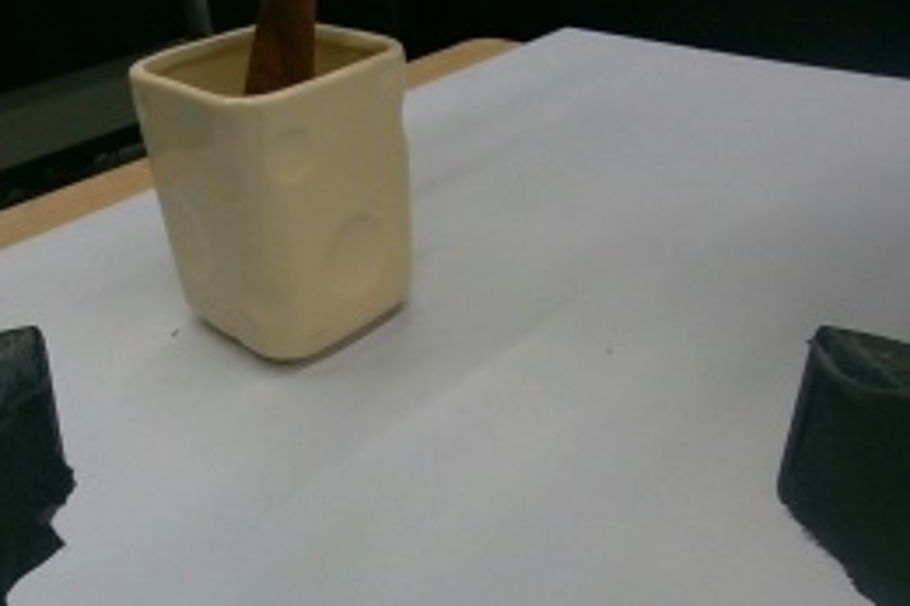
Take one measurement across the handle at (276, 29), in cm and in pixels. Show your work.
Physical size ≈ 2.1 cm
Edge pixels: (256, 28), (312, 31)
Apparent size = √((312 - 256)² + (31 - 28)²) = 56 px
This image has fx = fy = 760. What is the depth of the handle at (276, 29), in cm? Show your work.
Distance = focal length · physical size / apparent size = 760 · 2.1 / 56 = 28.5 cm
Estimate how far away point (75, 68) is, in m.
1.818
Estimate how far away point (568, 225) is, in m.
0.395
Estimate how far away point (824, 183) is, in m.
0.415
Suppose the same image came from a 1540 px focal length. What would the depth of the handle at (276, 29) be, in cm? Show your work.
Distance = focal length · physical size / apparent size = 1540 · 2.1 / 56 = 57.8 cm
